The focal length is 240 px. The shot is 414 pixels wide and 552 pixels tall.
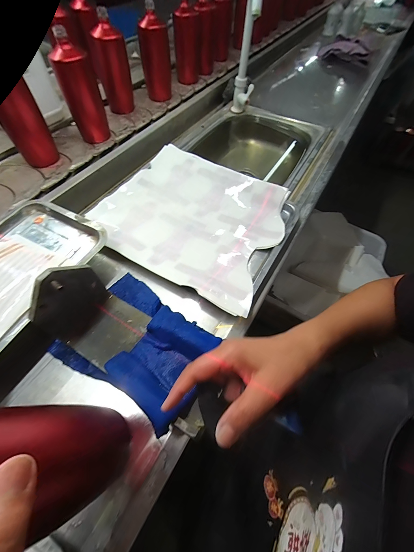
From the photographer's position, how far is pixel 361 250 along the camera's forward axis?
102.0 cm

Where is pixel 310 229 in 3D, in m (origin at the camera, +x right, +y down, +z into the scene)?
(0.452, -0.204, 1.049)

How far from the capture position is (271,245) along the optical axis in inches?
18.00

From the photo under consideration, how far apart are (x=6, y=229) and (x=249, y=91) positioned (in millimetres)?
762

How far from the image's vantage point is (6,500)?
112 mm

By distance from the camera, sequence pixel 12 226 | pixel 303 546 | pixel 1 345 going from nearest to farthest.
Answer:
pixel 303 546 < pixel 1 345 < pixel 12 226

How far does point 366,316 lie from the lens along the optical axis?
0.933 ft

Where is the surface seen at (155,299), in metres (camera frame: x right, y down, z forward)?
(-0.087, 0.040, 0.408)

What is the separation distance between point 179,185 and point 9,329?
1.406 ft

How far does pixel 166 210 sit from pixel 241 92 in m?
0.531

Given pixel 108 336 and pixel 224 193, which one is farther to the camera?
pixel 224 193

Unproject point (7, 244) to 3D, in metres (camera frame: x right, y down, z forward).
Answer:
(-0.345, -0.054, 0.415)

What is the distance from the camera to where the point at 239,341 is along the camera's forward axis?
241mm

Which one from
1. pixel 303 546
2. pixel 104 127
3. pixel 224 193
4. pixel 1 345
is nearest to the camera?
pixel 303 546

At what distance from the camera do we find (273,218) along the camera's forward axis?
19.85 inches

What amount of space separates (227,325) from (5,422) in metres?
0.282

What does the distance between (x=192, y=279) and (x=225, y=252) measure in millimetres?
95

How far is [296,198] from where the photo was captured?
0.564 meters

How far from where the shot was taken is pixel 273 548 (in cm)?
24.1

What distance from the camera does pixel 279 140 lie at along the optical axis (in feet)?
2.735

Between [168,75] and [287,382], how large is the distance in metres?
0.913

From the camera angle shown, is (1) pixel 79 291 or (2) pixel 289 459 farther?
(1) pixel 79 291

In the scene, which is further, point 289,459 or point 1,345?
point 1,345
